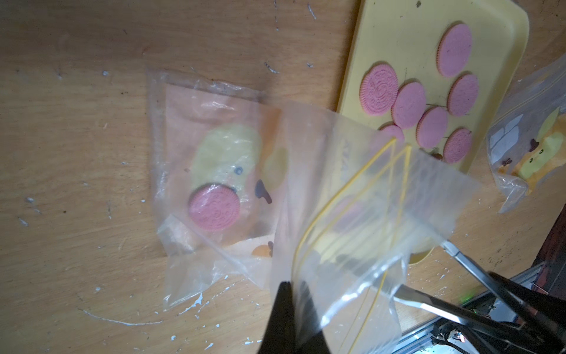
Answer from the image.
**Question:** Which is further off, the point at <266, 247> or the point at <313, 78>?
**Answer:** The point at <266, 247>.

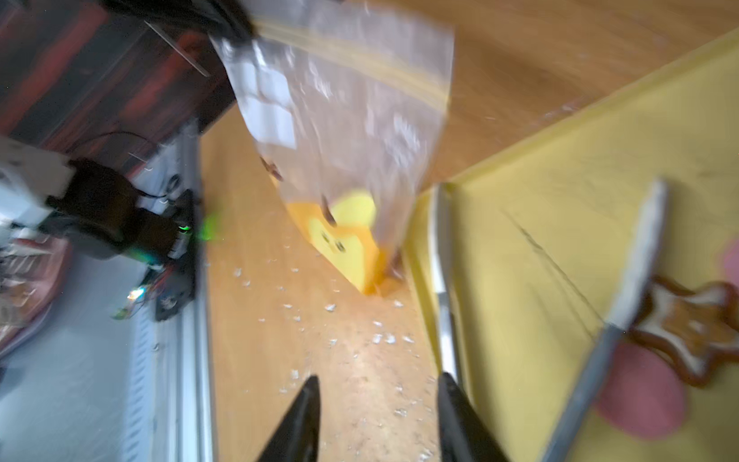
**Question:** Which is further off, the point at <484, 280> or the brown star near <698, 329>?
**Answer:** The point at <484, 280>.

